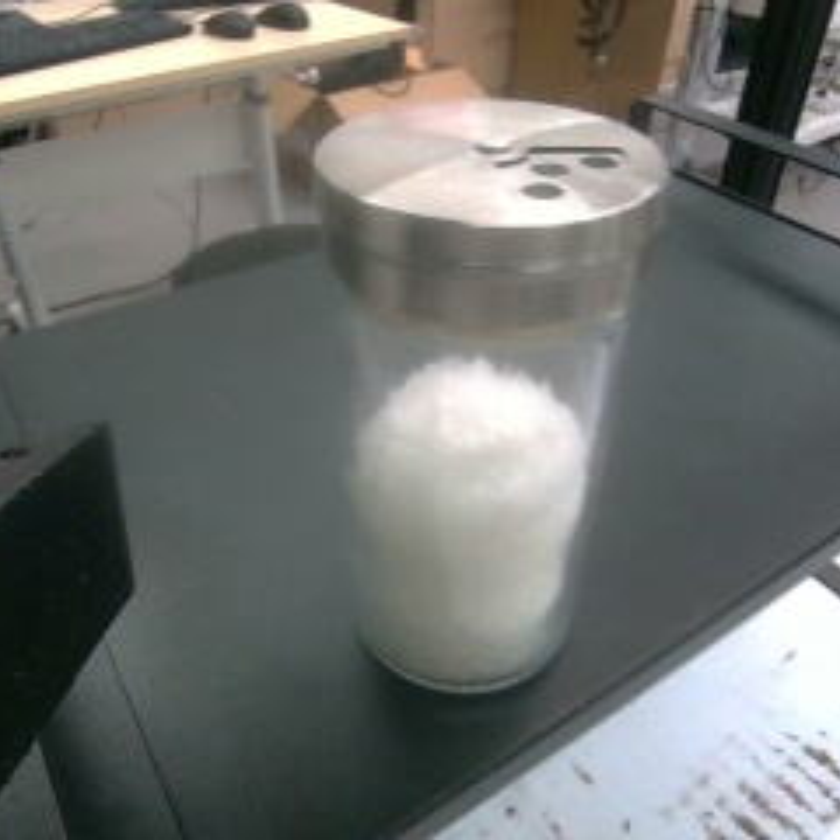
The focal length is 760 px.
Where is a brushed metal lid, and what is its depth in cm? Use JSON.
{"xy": [488, 197], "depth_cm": 9.3}
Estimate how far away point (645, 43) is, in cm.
272.7
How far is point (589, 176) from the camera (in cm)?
9.8
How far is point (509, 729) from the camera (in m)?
0.145
